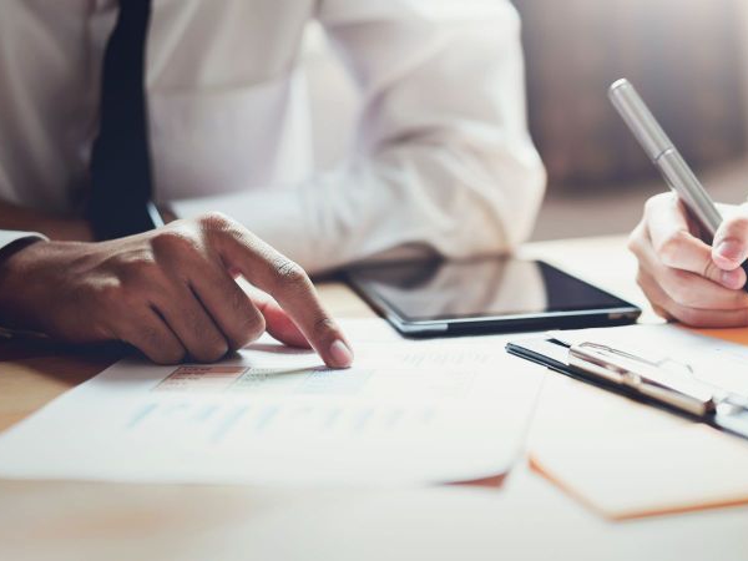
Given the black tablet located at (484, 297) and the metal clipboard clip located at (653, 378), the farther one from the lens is the black tablet.
